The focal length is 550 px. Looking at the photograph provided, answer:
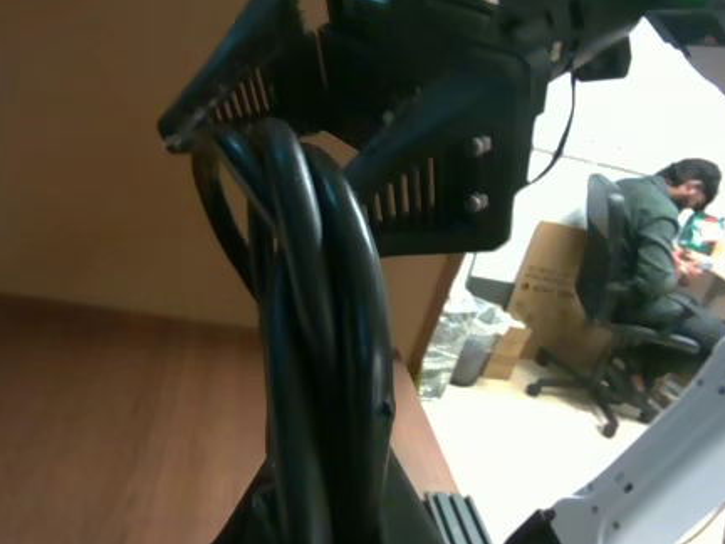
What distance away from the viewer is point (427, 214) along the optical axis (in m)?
0.18

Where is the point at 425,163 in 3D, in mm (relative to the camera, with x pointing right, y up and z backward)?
(19, 32, -164)

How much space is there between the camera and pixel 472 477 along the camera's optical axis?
1972 mm

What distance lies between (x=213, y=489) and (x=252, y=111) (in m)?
0.48

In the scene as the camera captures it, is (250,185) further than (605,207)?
No

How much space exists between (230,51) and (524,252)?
2.62 meters

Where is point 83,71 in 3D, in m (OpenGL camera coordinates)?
(-0.379, 0.272, -0.721)

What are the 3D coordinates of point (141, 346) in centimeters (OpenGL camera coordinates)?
(-32.3, -10.9, -78.4)

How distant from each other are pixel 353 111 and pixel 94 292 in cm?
74.2

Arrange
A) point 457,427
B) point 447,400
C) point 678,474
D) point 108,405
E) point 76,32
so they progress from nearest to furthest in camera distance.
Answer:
point 678,474, point 108,405, point 76,32, point 457,427, point 447,400

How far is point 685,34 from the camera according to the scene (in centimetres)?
25.8

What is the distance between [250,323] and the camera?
2.969 ft

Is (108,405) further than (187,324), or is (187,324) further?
(187,324)

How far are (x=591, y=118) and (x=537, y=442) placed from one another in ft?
4.71

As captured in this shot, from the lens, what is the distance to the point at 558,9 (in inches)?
8.26

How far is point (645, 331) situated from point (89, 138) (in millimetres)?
2250

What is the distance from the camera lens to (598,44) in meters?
0.23

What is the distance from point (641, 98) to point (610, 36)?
8.425 ft

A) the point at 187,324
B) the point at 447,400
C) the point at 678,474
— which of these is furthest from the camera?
the point at 447,400

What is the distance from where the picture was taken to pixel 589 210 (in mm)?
2414

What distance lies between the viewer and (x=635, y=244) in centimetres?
224.9

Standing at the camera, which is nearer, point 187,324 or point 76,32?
point 76,32

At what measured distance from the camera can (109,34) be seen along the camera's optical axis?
2.322ft
